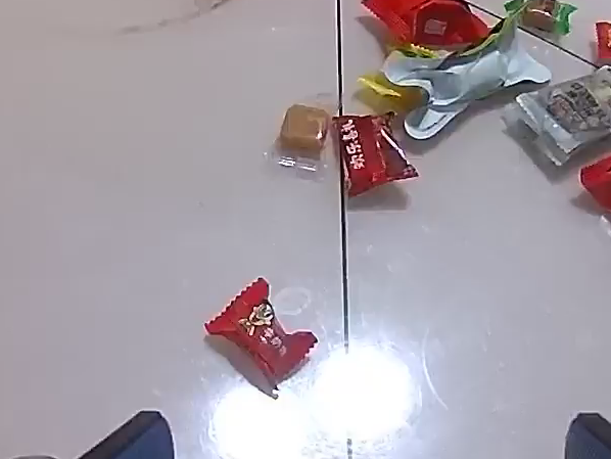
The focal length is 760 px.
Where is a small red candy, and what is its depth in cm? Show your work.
Location: (249, 323)
Edges: (232, 301), (293, 370)
Size in pixels = sqrt((293 - 232)^2 + (370 - 301)^2) = 92 px
True size ≈ 3.8 cm
Depth = focal length * true size / size in pixels = 760 * 3.8 / 92 = 31.4 cm
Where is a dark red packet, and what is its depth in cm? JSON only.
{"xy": [369, 152], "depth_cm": 36.9}
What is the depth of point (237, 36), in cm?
41.9
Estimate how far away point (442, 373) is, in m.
0.33
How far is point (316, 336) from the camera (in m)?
0.31
